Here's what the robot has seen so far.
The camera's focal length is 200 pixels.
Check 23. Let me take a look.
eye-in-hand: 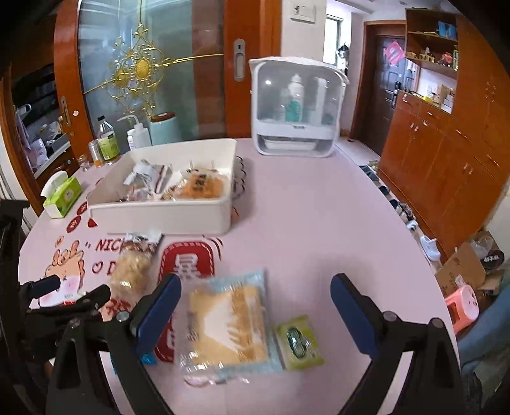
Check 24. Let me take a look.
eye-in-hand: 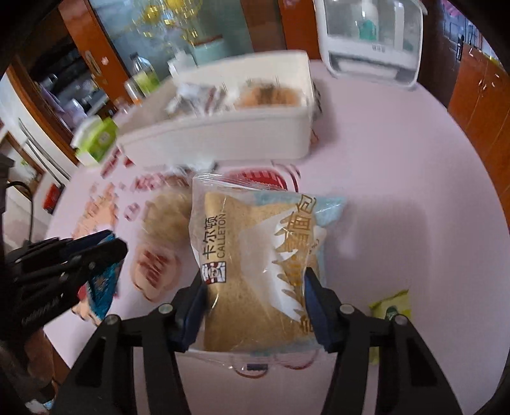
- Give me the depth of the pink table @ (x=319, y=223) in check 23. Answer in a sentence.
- The estimated depth of the pink table @ (x=319, y=223) in check 23 from the camera is 36.9 centimeters.
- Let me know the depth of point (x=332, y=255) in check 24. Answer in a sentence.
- Looking through the camera, point (x=332, y=255) in check 24 is about 17.8 centimeters away.
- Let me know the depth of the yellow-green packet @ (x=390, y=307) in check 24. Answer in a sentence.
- From where the picture was taken, the yellow-green packet @ (x=390, y=307) in check 24 is about 12.7 centimeters away.
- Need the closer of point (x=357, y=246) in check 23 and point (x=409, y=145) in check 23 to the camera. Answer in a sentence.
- Of the two, point (x=357, y=246) in check 23 and point (x=409, y=145) in check 23, the one nearest the camera is point (x=357, y=246) in check 23.
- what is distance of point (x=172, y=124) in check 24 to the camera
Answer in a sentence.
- Along the camera's viewing axis, point (x=172, y=124) in check 24 is 19.5 centimeters out.
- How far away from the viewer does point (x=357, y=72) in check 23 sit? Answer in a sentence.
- Relative to the camera, point (x=357, y=72) in check 23 sits at a depth of 206.5 centimeters.
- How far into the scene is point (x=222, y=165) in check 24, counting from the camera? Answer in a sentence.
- Relative to the camera, point (x=222, y=165) in check 24 sits at a depth of 26.4 centimeters.
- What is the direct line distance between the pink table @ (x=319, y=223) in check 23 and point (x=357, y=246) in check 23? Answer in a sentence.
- Taking depth into account, the pink table @ (x=319, y=223) in check 23 and point (x=357, y=246) in check 23 are 8.8 centimeters apart.
